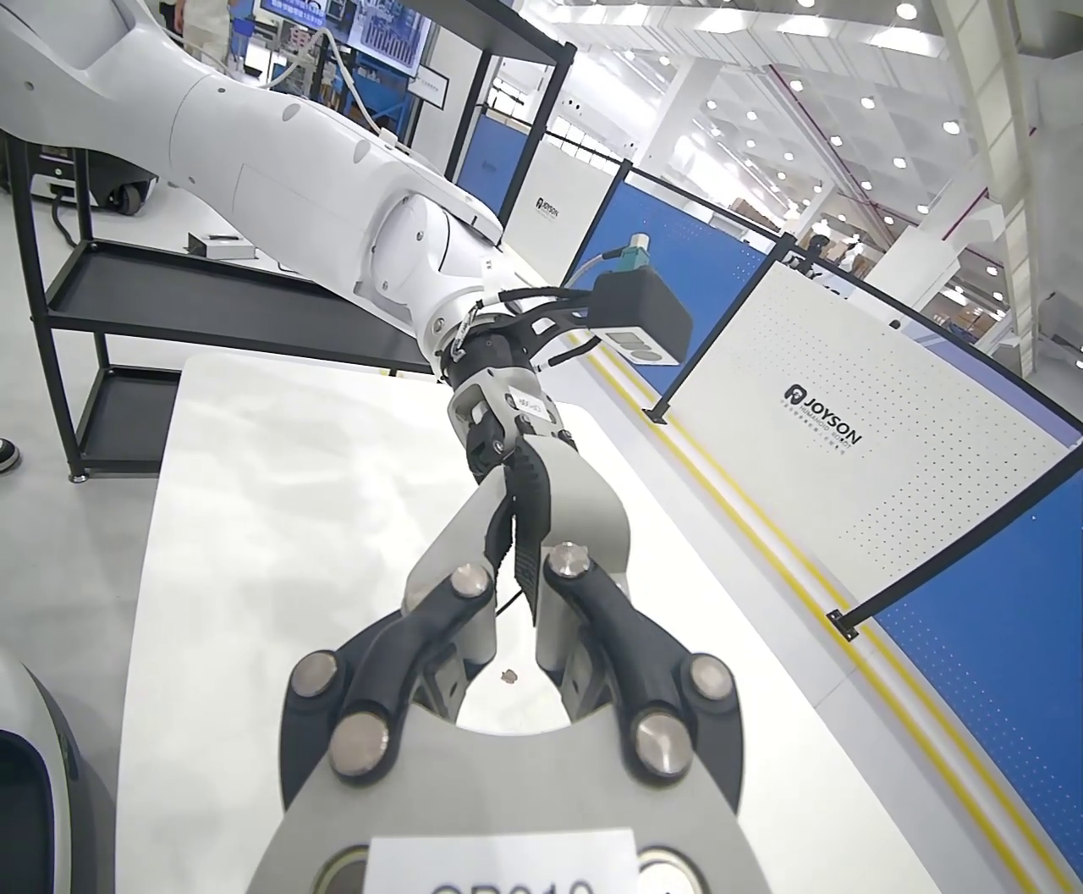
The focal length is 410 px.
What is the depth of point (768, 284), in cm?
141.6
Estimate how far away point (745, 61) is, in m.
4.177
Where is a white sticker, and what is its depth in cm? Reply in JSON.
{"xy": [599, 861], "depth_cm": 4.9}
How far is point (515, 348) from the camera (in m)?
0.275
